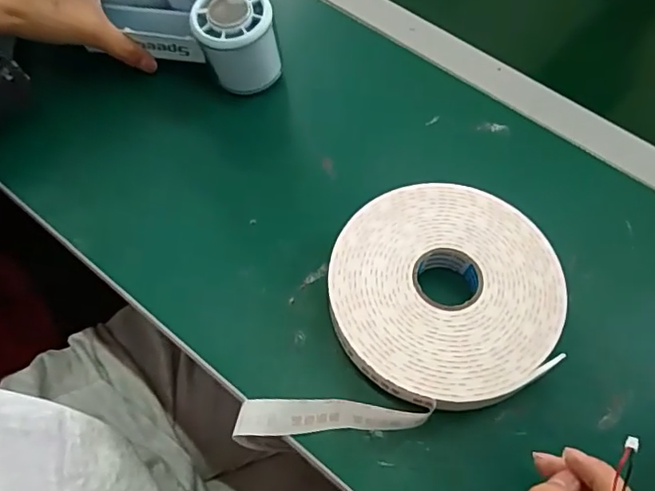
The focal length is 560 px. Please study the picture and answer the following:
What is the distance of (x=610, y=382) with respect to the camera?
0.32m

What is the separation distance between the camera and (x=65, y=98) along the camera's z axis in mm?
417

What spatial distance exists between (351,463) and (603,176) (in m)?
0.27

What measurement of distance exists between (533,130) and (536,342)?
0.19 metres

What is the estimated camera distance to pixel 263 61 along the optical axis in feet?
1.38

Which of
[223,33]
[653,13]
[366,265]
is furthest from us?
[653,13]

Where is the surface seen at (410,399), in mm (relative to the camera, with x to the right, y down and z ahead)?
(47, 86, 310)

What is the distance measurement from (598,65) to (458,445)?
1.19 meters

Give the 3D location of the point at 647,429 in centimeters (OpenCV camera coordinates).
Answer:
(18.3, 10.6, 30.8)

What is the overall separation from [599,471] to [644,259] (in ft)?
0.60

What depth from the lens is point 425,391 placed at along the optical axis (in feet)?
0.99

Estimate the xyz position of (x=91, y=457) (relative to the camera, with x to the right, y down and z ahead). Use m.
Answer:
(-0.136, 0.123, 0.335)

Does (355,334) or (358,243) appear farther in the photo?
(358,243)

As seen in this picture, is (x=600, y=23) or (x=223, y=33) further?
(x=600, y=23)

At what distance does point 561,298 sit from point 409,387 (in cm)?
11.1

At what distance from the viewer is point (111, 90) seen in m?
0.44

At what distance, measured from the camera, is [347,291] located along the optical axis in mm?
335

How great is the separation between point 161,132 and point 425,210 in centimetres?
20.3

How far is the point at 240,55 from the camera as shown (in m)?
0.40

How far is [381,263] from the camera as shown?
0.34 m

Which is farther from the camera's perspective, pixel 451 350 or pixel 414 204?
pixel 414 204

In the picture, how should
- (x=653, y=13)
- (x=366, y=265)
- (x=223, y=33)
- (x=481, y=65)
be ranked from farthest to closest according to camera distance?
(x=653, y=13) → (x=481, y=65) → (x=223, y=33) → (x=366, y=265)

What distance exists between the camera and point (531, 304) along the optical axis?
0.33 metres
